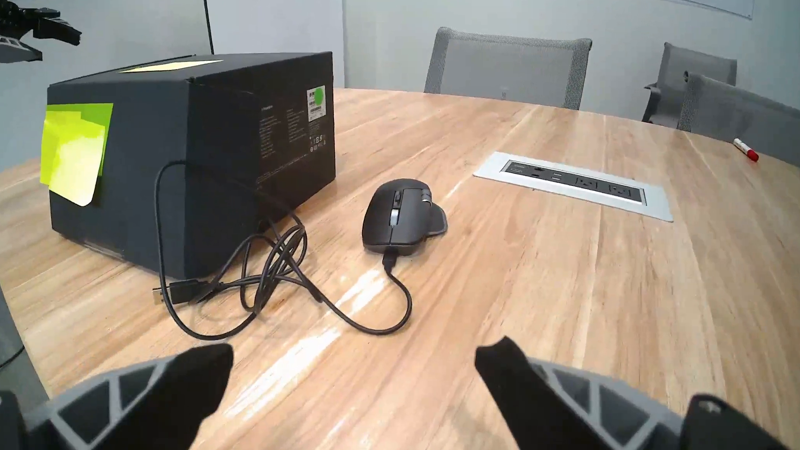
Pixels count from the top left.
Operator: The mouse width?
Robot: 0.075 meters or so.
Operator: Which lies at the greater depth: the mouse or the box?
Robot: The mouse is deeper.
